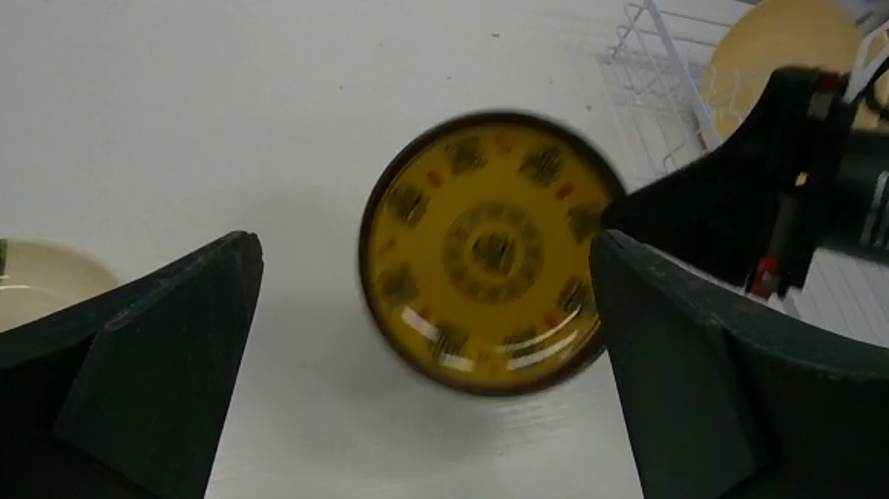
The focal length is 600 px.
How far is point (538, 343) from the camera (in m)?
0.310
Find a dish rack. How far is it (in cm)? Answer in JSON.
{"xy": [661, 80], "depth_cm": 70.2}
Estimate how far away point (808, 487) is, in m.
0.064
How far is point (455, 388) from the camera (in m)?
0.298
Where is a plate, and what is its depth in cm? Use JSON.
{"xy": [483, 216], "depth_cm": 32.2}
